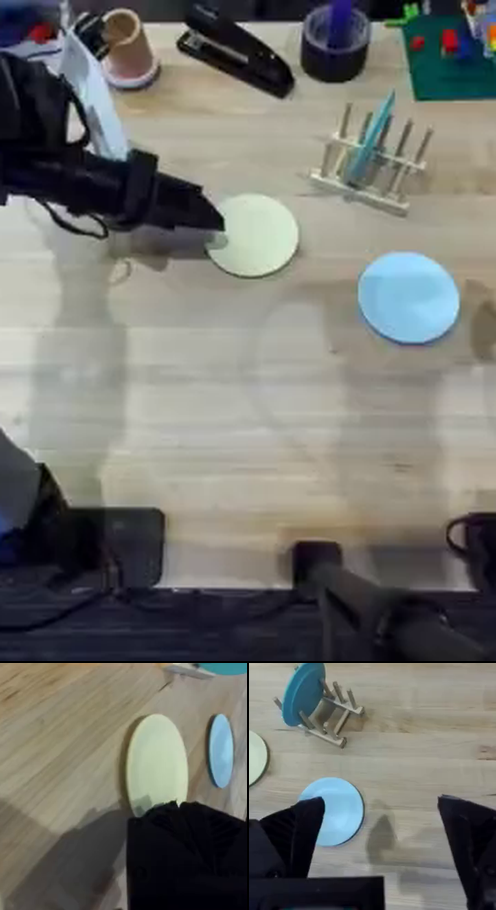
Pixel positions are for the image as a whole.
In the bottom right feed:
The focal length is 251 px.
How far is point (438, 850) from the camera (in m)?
0.396
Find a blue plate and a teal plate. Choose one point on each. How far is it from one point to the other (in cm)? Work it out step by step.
Blue plate: at (331, 811), depth: about 41.9 cm
Teal plate: at (303, 692), depth: about 37.8 cm
Offset in the image plane: about 18.8 cm
Depth offset = 41.9 - 37.8 = 4.1 cm
Total distance = sqrt(offset in the image plane^2 + depth offset^2) = sqrt(18.8^2 + 4.1^2) = 19.2 cm
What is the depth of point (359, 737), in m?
0.450
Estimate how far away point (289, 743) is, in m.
0.460
